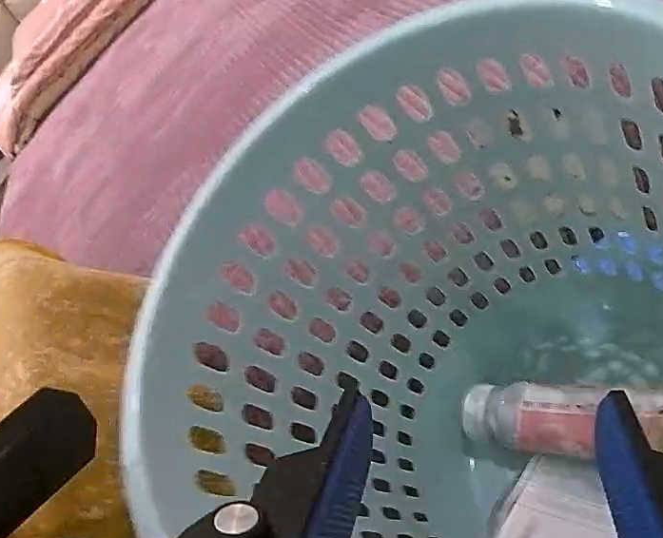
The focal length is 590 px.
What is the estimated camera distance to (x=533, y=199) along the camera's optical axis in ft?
0.997

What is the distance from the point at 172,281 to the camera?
0.262 meters

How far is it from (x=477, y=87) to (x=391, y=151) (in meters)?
0.056

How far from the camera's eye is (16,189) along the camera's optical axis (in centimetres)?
132.9

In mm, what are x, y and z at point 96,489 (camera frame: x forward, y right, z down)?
(237, -111, 96)

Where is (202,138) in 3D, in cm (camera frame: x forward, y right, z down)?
(72.4, -17.0, -16.2)

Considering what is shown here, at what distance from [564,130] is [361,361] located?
17.0 cm

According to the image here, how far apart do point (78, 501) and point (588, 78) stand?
285 mm

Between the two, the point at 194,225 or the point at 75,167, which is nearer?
the point at 194,225

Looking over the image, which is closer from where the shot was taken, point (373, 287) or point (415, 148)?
point (415, 148)

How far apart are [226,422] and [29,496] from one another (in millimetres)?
149

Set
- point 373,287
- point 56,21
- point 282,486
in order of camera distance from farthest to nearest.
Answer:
point 56,21 → point 373,287 → point 282,486

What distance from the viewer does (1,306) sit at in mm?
335

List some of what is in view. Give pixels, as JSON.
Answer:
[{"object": "pink label", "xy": [566, 416]}, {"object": "white packet", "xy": [556, 535]}]

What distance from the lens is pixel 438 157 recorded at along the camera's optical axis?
29.4 centimetres

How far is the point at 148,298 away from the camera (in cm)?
26.2

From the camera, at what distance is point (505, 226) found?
1.056 ft

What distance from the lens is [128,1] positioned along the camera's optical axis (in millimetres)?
1424
